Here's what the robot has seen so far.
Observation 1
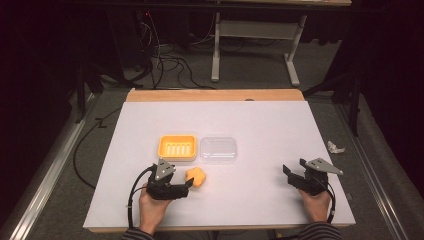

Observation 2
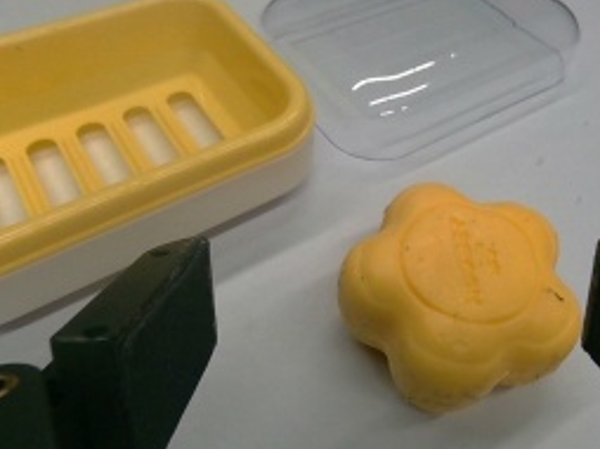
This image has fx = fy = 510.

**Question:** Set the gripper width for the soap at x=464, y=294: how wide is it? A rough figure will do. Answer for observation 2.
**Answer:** 0.06 m.

